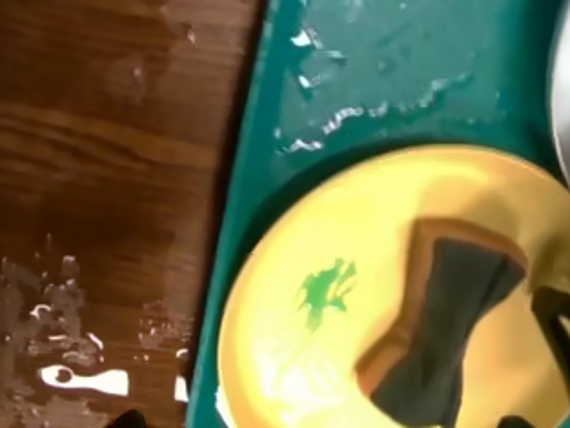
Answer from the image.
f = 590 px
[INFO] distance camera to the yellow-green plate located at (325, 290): 26.9 cm
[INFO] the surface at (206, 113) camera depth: 24.3 cm
